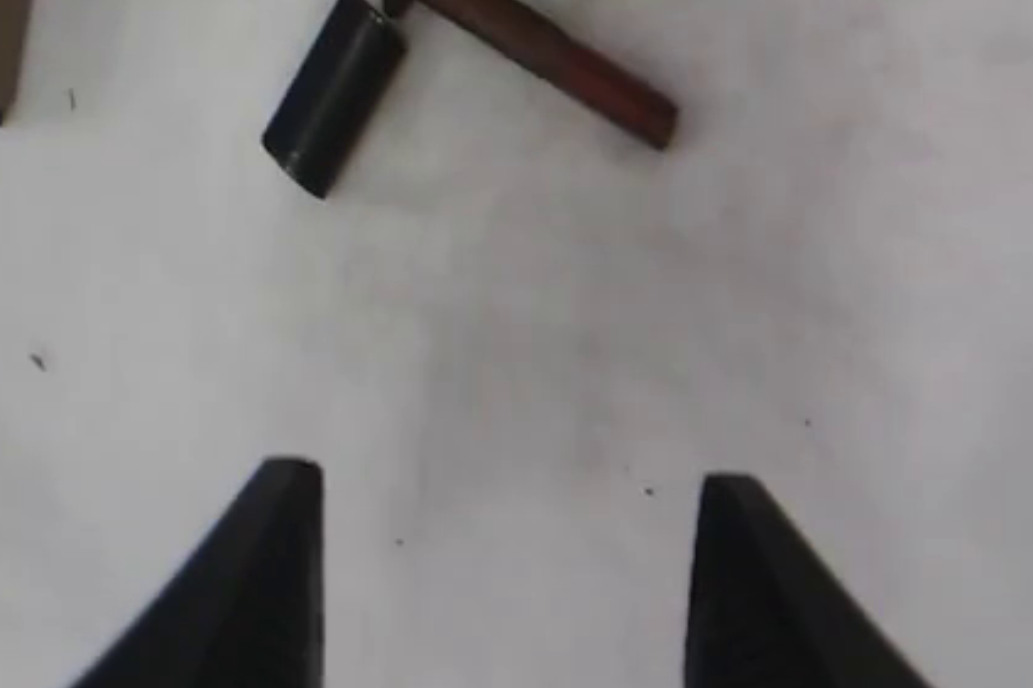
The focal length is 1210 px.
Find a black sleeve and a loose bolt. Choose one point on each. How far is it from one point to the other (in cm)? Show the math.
Black sleeve: pixel (331, 91), depth ≈ 22.7 cm
Loose bolt: pixel (517, 23), depth ≈ 21.7 cm
Offset across the image ≈ 3.7 cm
Depth offset = 22.7 - 21.7 = 1.0 cm
Distance = sqrt(offset across the image^2 + depth offset^2) = sqrt(3.7^2 + 1.0^2) = 3.8 cm
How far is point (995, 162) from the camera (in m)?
0.211
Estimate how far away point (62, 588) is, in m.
0.239
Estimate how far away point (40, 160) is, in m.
0.247
